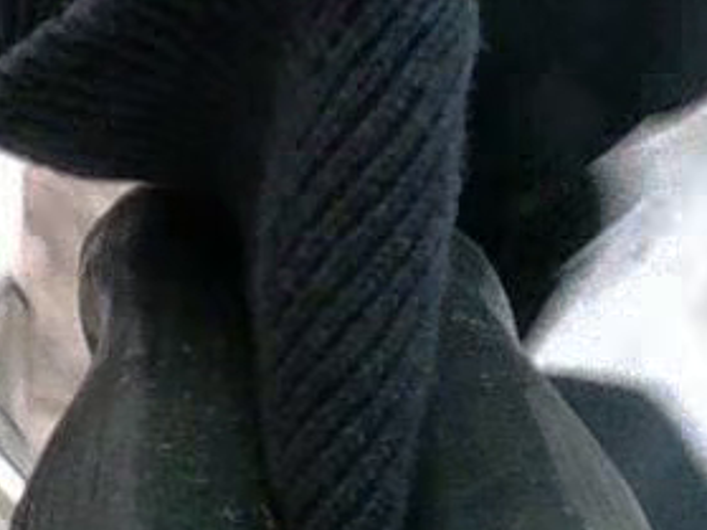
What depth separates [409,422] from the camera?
0.191 ft

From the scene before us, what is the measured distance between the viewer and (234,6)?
0.199 ft

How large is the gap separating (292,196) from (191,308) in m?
0.01

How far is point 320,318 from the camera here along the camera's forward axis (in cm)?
5.9

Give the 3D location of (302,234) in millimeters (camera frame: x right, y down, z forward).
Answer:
(-3, -2, 59)

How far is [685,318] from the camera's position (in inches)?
32.05

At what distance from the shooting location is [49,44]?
63 millimetres

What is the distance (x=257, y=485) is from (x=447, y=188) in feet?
0.07

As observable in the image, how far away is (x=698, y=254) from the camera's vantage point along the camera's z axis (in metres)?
0.83

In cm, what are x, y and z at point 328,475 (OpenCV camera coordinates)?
(-0.2, 1.1, 5.7)

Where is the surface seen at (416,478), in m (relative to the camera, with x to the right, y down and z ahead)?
(0.003, 0.012, 0.059)

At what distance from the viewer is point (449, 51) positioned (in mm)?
59

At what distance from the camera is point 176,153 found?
0.238ft

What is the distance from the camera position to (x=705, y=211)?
2.774ft
